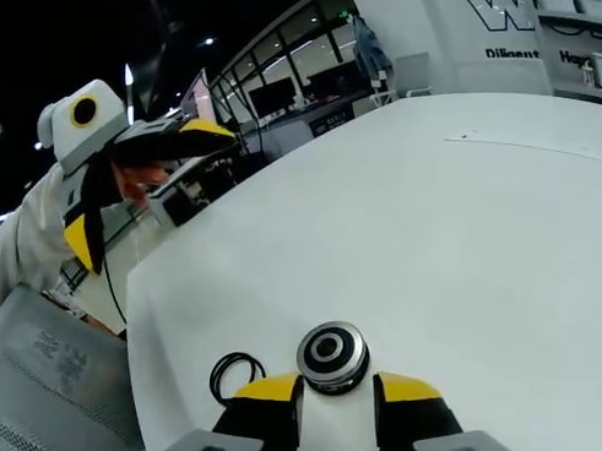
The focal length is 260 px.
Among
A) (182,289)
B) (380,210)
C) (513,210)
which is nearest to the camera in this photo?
(513,210)

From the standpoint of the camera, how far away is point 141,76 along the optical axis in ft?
2.162

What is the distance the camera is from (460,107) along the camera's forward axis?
0.561m

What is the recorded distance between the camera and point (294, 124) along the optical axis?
208.7 centimetres

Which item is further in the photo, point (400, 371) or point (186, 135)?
point (186, 135)

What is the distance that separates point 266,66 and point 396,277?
5.019 metres

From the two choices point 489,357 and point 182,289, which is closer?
point 489,357

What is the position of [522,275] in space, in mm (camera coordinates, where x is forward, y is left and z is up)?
(126, -150, -30)

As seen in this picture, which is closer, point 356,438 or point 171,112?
point 356,438

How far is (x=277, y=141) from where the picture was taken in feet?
7.776

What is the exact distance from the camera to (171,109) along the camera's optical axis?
186.18 inches

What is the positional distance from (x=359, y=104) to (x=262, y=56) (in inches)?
118.60

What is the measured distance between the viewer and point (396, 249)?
0.209 meters

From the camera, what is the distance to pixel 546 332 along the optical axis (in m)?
0.087

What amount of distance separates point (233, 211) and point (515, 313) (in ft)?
1.520

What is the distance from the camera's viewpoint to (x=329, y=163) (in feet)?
1.617

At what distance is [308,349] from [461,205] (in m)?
0.197

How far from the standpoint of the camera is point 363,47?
6.271 feet

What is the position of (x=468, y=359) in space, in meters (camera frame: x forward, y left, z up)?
(0.105, -0.090, -0.071)

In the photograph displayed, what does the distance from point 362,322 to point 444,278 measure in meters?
0.067

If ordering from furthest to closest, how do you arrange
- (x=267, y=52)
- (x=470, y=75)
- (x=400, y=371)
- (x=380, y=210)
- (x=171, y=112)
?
1. (x=171, y=112)
2. (x=267, y=52)
3. (x=470, y=75)
4. (x=380, y=210)
5. (x=400, y=371)

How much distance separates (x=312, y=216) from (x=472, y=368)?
0.838 ft

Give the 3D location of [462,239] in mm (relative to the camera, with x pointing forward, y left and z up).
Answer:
(183, -131, -9)
